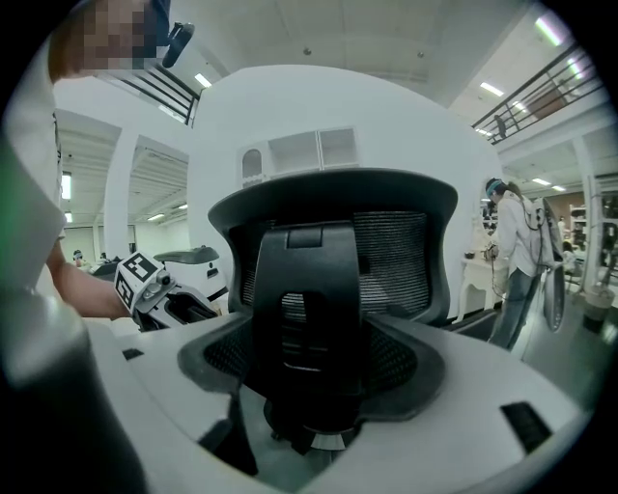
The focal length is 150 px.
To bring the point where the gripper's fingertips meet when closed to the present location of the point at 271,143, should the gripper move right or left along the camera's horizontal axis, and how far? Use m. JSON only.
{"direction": "left", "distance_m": 0.313}

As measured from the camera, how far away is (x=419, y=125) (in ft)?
3.09

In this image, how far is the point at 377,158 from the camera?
0.99 meters

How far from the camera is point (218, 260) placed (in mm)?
1294

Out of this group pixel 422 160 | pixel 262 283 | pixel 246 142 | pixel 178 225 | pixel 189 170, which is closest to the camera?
pixel 262 283

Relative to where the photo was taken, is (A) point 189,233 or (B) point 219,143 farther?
(A) point 189,233

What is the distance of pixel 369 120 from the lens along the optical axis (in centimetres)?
96.7

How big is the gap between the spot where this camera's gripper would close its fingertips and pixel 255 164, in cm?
128.8

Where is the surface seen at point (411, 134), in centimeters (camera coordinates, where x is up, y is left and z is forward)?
(97.0, -89.9, 95.1)

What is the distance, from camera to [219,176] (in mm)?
1339

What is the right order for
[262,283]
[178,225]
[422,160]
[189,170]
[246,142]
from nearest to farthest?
[262,283] → [422,160] → [246,142] → [189,170] → [178,225]

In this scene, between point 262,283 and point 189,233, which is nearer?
point 262,283

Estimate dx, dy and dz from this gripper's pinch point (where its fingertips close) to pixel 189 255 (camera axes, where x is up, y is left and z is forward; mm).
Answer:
(-40, 991, 897)

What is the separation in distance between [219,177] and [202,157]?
1.688 ft

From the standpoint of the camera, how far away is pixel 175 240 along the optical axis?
4.15m

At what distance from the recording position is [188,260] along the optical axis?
96.6 centimetres

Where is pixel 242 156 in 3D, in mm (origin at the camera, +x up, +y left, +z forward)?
(744, 574, 1068)

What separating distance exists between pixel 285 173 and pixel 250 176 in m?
0.30

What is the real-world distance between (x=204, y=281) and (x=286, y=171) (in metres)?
1.15

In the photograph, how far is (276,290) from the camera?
9.6 cm

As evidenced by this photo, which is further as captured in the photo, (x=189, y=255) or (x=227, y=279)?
(x=227, y=279)

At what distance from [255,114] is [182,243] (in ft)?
15.84

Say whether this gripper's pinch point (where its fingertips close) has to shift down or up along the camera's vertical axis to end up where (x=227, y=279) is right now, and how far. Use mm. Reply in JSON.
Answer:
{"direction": "down", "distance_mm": 323}

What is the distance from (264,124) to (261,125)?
33mm

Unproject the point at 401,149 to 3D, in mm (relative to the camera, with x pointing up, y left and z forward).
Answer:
(791, -756, 969)

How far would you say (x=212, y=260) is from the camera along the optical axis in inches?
47.19

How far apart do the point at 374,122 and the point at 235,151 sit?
1.36 meters
